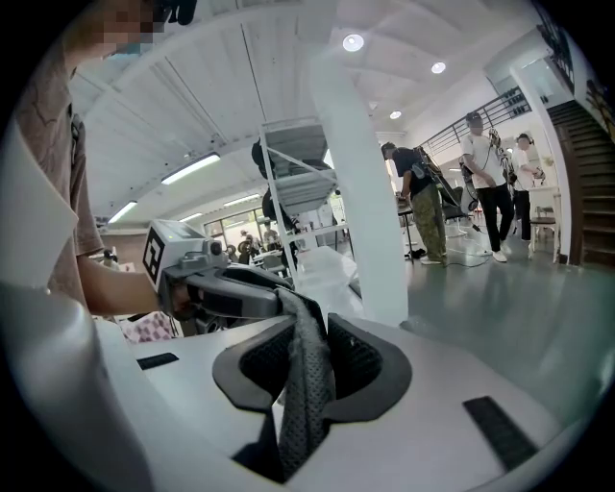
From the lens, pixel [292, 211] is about 2.25 m away.
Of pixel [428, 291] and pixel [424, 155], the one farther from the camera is pixel [424, 155].
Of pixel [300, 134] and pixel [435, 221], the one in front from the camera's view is pixel [300, 134].
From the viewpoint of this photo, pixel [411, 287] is 1.23 m away.
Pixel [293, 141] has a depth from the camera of 1.11 m.
